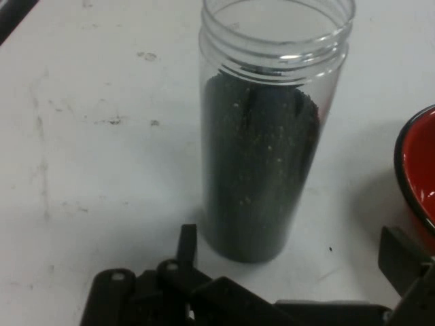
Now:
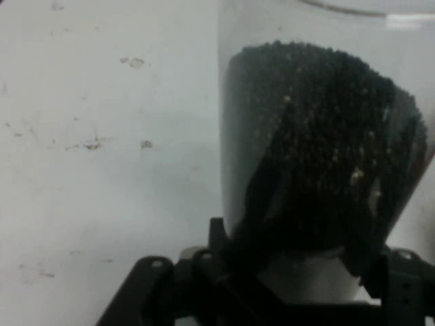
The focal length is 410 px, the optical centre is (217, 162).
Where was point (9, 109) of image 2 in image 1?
[51, 89]
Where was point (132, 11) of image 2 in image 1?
[148, 12]
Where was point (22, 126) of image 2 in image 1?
[61, 104]
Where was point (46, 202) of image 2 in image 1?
[81, 161]
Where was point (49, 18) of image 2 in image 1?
[81, 14]
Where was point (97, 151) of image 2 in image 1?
[118, 126]
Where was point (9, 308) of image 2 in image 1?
[56, 230]
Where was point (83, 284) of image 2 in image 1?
[107, 217]
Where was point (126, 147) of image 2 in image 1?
[140, 124]
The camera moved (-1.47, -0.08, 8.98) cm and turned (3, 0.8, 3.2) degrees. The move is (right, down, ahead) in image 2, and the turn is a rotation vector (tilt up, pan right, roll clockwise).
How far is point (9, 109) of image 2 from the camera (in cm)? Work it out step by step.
Match in image 1: (51, 89)
Lens distortion: small
Corrected for the turn = (51, 89) rotated by (-3, -0.8, -3.2) degrees = (42, 120)
Shift in x = 42 − 9 = 33 px
Pixels from centre = 42 − 217 = -175 px
Depth = (focal length × move right − pixels from centre × move ahead) ÷ shift = (410 × (-1.47) − (-175) × 8.98) ÷ 33 = (-602.7 − (-1571.5)) ÷ 33 = 968.8 ÷ 33 = 29.4 cm
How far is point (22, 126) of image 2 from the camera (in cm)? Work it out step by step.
Match in image 1: (61, 104)
Lens distortion: small
Corrected for the turn = (61, 104) rotated by (-3, -0.8, -3.2) degrees = (53, 134)
Shift in x = 53 − 22 = 31 px
Pixels from centre = 53 − 217 = -164 px
Depth = (focal length × move right − pixels from centre × move ahead) ÷ shift = (410 × (-1.47) − (-164) × 8.98) ÷ 31 = (-602.7 − (-1472.72)) ÷ 31 = 870.02 ÷ 31 = 28.1 cm
